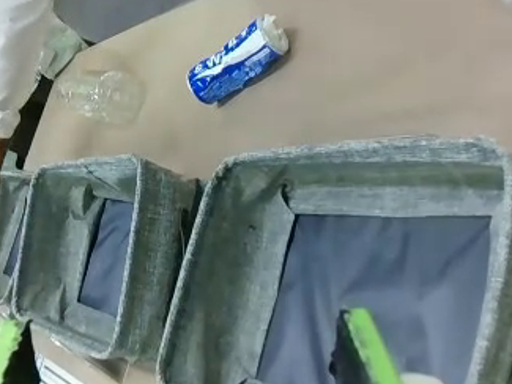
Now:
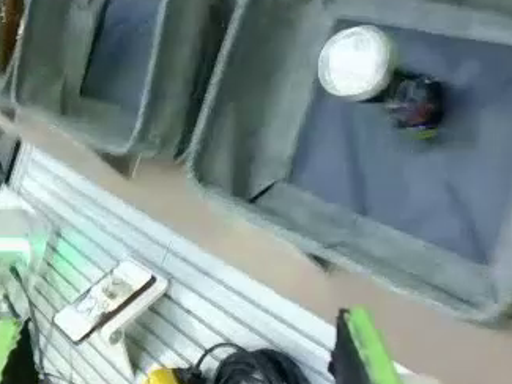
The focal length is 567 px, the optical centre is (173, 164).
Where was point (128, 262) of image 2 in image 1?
out of view
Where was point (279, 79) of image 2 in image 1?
[247, 279]
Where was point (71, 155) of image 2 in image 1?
[71, 359]
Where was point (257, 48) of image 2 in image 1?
[221, 251]
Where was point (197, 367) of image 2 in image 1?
out of view
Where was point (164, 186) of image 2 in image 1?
out of view
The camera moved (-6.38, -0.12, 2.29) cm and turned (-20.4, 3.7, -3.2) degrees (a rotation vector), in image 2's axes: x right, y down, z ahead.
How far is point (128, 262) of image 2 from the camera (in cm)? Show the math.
Same point in image 1: out of view, so can't triangulate
Depth by eye ≈ 83.9 cm
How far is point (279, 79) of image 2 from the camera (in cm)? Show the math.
Same point in image 1: (247, 279)
Lens distortion: small
With the camera's turn undone = (247, 279) rotated by (20.4, -3.7, 3.2) degrees = (208, 78)
Parallax in x = 208 − 279 = -71 px
Pixels from centre = 208 − 173 = 35 px
Depth = (focal length × move right − pixels from centre × move ahead) / parallax = (567 × (-6.38) − 35 × 2.29) / (-71) = (-3617.46 − 80.15) / (-71) = -3697.61 / (-71) = 52.1 cm
